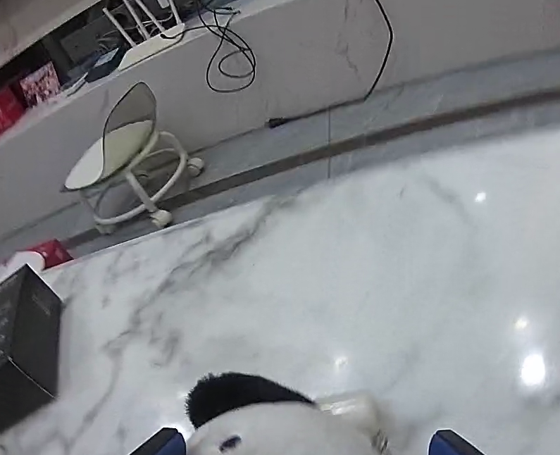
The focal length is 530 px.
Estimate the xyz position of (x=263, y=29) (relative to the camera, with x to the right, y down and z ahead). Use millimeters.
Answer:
(-44, -487, 1229)

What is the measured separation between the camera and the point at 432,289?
0.794ft

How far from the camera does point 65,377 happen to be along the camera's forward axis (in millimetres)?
311

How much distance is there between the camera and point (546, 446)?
0.531 feet

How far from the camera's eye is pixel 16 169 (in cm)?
153.6

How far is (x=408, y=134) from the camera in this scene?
110.9 cm

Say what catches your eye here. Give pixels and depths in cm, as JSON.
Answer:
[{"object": "marble table", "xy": [554, 267], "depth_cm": 22.0}]

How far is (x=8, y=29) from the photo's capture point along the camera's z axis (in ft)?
4.903

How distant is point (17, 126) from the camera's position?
154.4 centimetres

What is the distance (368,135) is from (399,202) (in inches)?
35.46

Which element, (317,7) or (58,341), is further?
(317,7)

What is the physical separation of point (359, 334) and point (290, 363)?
36 mm

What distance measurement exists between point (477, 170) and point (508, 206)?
39 millimetres

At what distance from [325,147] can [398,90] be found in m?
0.264

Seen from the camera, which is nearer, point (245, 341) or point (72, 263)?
point (245, 341)

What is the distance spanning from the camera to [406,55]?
48.70 inches

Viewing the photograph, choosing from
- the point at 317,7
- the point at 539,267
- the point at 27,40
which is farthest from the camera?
the point at 27,40

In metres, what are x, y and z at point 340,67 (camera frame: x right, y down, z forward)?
(0.146, -0.404, 1.275)
